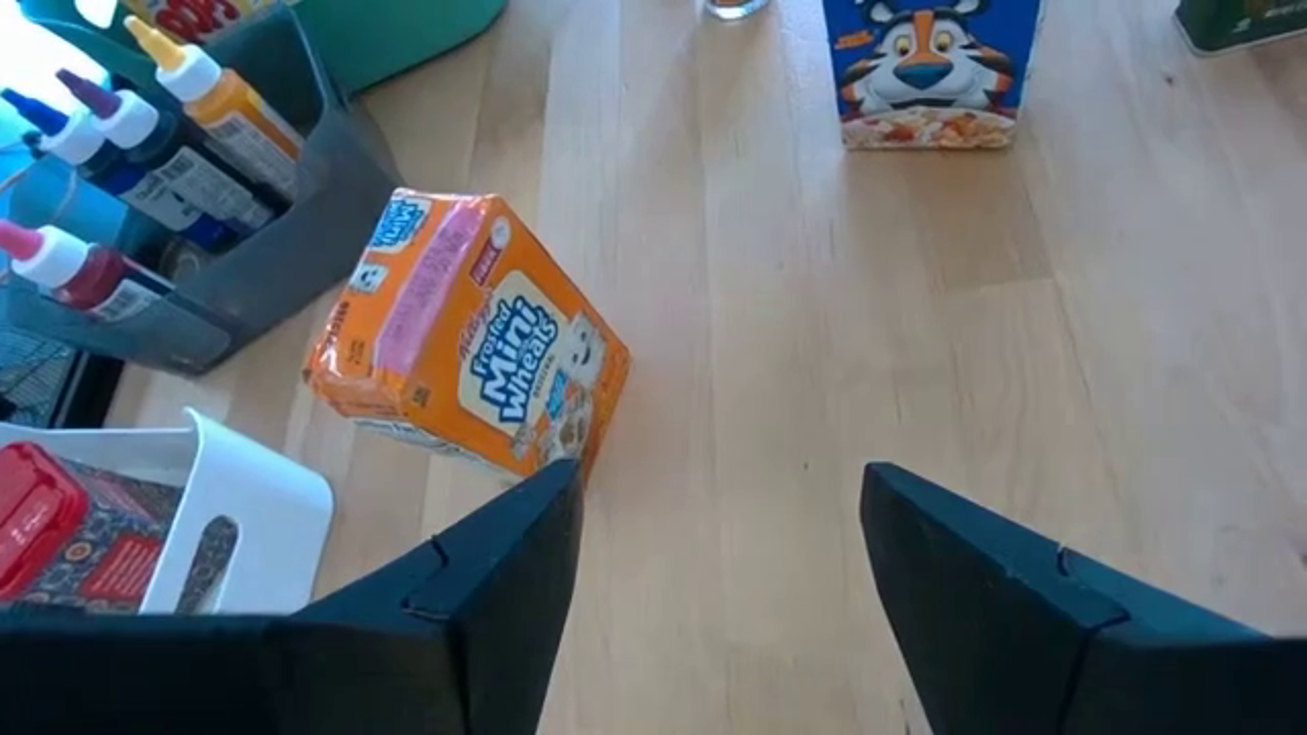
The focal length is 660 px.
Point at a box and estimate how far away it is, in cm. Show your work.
Pixel: (468, 337)
Edges: (438, 446), (522, 220)
Span in the image = sqrt((522 - 438)^2 + (446 - 220)^2) = 241 px
Physical span ≈ 7.8 cm
Distance from the camera = focal length * physical span / span in the image = 660 * 7.8 / 241 = 21.4 cm
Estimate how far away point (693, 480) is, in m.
0.275
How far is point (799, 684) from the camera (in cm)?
23.3
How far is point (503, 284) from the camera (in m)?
0.218
